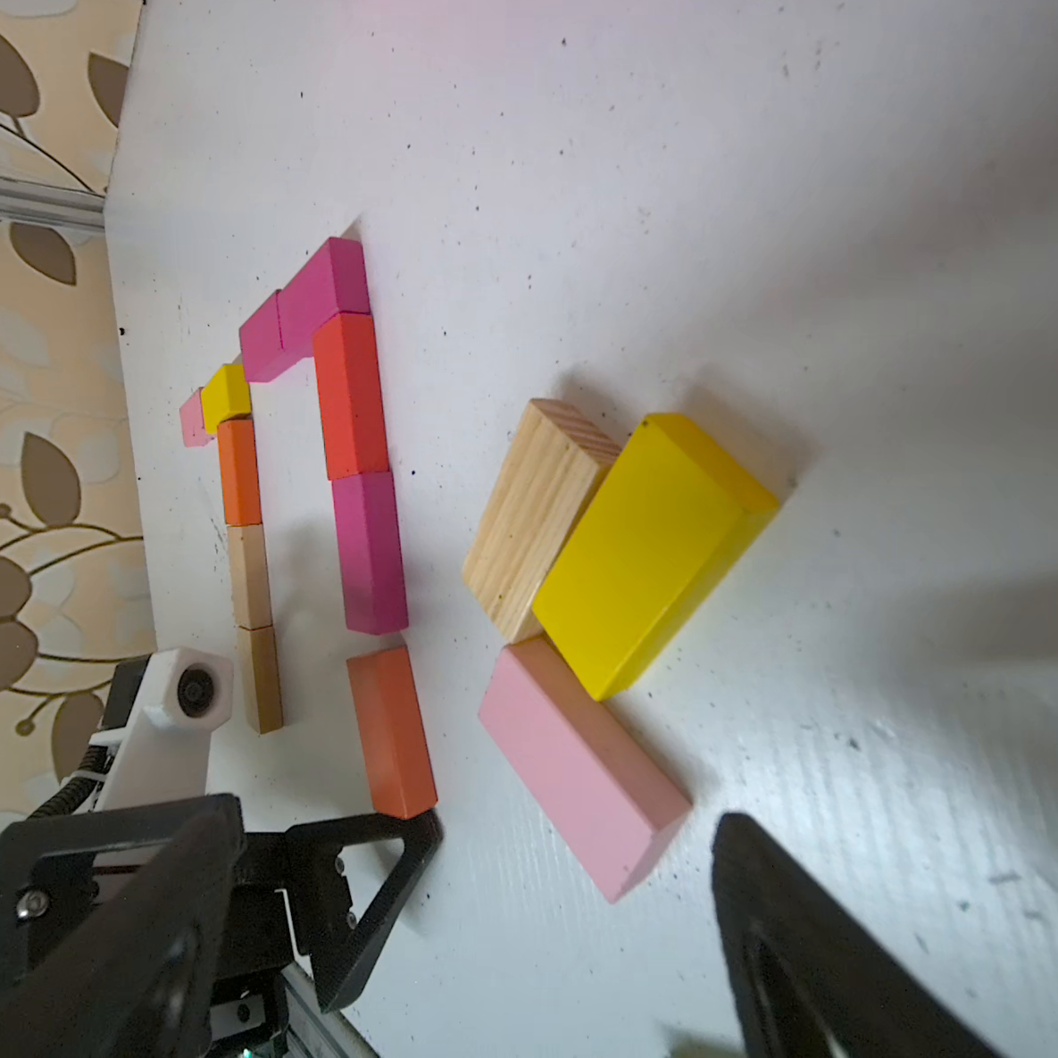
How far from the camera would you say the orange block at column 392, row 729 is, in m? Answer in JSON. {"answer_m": 0.228}
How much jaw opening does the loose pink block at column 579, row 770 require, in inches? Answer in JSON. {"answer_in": 1.2}
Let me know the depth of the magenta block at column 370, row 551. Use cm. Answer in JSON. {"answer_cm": 22.9}
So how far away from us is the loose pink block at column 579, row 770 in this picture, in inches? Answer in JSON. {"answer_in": 6.0}
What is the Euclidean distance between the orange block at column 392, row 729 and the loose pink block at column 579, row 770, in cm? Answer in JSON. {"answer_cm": 9.5}
